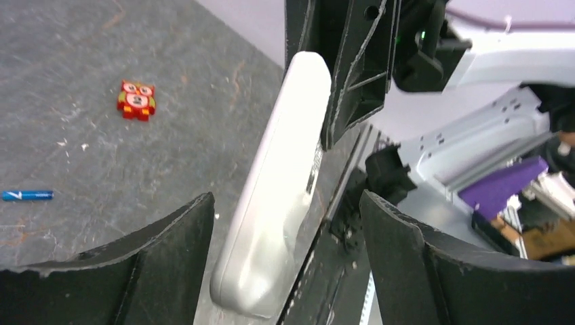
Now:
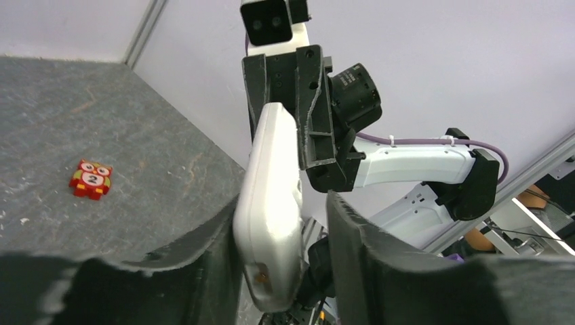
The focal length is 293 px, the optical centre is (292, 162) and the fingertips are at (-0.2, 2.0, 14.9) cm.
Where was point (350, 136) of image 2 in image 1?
[437, 13]
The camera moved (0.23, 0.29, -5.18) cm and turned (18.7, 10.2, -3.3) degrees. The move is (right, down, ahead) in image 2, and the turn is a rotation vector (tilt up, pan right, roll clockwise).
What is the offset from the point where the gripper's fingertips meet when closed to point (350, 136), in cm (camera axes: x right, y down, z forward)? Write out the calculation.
In image 1: (437, 13)
Lens distortion: too large to triangulate
Estimated depth: about 35.4 cm
Right of the camera = (x - centre x) * depth / focal length = (350 - 292) * 35.4 / 293 = 7.0 cm
Down from the camera = (y - centre y) * depth / focal length = (136 - 162) * 35.4 / 293 = -3.1 cm
Offset = (right, down, depth) - fingertips = (7.0, -3.1, 35.4) - (-0.2, 2.0, 14.9) = (7.2, -5.1, 20.5) cm
Between the fingers? no
